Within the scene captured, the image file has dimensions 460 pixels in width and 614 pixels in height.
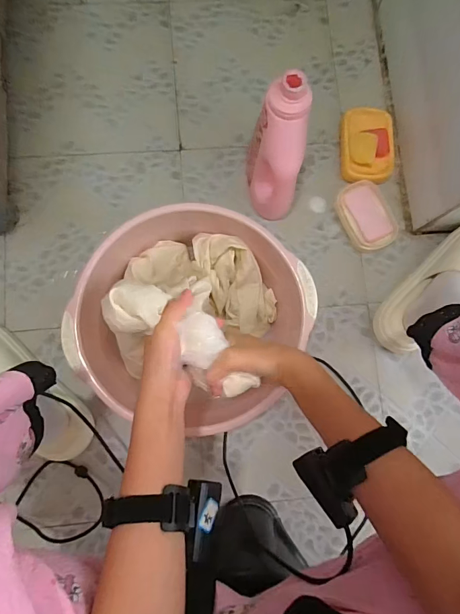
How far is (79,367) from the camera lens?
1.563 ft

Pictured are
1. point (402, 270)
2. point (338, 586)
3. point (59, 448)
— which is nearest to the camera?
point (338, 586)

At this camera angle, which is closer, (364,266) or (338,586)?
(338,586)

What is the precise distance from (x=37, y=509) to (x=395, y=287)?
669mm

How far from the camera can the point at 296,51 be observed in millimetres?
704

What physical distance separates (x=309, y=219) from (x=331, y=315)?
17.3 cm

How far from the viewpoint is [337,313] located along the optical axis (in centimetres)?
63.7

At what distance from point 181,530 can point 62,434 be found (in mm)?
321

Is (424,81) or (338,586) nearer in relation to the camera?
(338,586)

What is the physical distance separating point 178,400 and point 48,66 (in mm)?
672

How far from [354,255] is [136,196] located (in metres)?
0.398

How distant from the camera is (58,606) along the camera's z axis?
0.257 m

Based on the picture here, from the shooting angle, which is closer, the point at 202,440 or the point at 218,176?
the point at 202,440

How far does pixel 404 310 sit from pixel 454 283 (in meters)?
0.084

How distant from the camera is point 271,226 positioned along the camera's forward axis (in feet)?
2.123

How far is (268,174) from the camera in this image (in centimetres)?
56.6

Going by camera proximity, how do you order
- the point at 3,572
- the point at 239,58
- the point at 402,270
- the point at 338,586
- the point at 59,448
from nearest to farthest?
the point at 3,572 < the point at 338,586 < the point at 59,448 < the point at 402,270 < the point at 239,58

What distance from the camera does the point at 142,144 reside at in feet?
2.212

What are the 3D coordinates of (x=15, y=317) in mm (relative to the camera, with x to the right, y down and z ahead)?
(-356, 17, 619)

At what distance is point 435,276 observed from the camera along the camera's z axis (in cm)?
59.2

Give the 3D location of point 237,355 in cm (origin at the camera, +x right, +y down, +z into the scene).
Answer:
(0.8, 5.2, 39.7)

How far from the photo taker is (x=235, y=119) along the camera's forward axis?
66.8cm

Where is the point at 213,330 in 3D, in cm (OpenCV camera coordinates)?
(-1.8, 2.6, 40.7)
